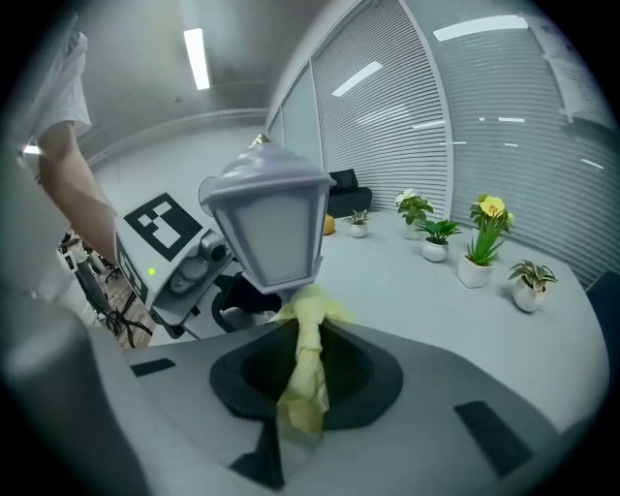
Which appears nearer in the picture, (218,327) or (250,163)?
(250,163)

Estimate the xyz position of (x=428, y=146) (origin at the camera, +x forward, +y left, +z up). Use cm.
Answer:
(51.6, -59.9, 49.6)

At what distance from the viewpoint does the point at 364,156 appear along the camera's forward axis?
909 millimetres

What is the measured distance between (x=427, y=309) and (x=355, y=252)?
22.4cm

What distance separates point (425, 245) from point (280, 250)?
0.350 metres

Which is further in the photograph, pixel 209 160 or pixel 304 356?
pixel 209 160

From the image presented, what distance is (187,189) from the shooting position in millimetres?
2577

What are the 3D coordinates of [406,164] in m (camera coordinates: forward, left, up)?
(0.662, -0.550, 0.461)

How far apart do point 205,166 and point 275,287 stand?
382.3cm

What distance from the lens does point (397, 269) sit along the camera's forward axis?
271 millimetres

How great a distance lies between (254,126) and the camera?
2.730m

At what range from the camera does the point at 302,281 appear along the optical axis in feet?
0.277

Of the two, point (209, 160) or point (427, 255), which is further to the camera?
point (209, 160)

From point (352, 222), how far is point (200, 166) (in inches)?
145.07

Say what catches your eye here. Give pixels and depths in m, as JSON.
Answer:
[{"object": "yellow cloth", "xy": [305, 358], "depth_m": 0.087}]

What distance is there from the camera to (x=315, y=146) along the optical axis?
142.6cm

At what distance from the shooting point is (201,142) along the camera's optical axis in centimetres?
239.2

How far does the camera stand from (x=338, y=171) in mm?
1009
